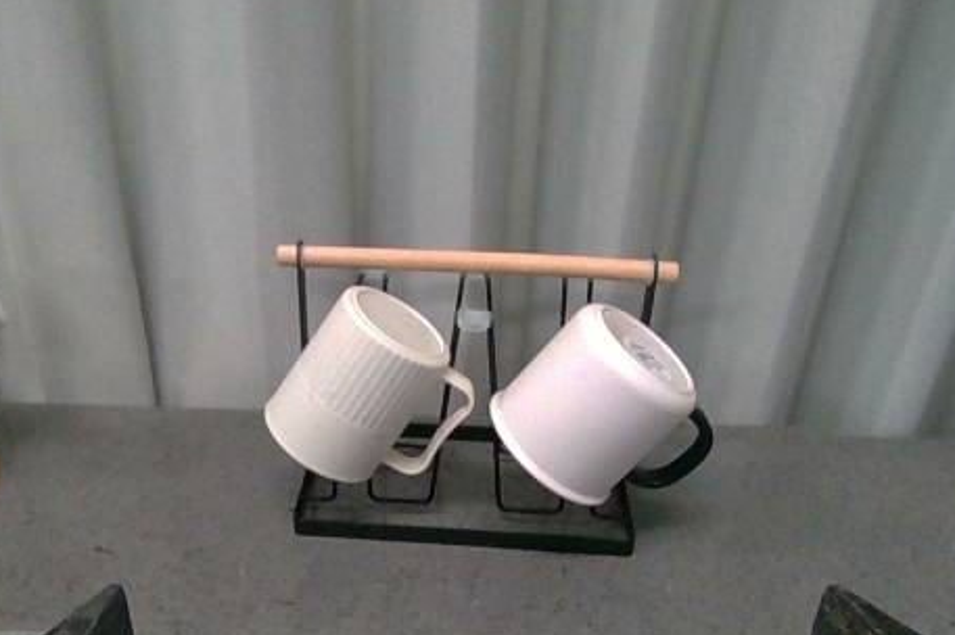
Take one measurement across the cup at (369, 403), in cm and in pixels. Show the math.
Real span ≈ 11.3 cm
Edge pixels: (320, 474), (427, 322)
Span in the image = √((427 - 320)² + (474 - 322)²) = 186 px
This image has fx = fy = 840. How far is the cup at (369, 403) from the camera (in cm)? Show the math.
Distance = focal length × real span / span in the image = 840 × 11.3 / 186 = 51.0 cm
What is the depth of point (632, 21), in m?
0.543
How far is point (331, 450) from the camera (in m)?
0.496
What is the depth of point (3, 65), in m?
0.542
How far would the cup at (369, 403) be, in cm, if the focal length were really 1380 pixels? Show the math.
Distance = focal length × real span / span in the image = 1380 × 11.3 / 186 = 83.8 cm
